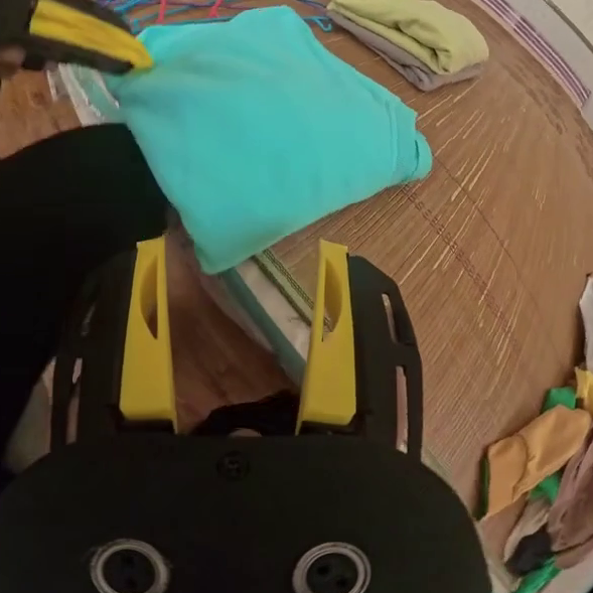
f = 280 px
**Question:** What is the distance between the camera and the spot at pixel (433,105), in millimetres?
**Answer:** 362 millimetres

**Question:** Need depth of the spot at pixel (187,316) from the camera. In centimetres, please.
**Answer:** 70.2 centimetres

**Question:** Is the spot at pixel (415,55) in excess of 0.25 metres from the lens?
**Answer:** Yes

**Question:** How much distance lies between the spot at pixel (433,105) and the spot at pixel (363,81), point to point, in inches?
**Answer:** 8.0 inches

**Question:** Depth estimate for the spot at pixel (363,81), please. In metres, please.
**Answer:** 0.242 metres

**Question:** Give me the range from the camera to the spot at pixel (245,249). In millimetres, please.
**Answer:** 202 millimetres

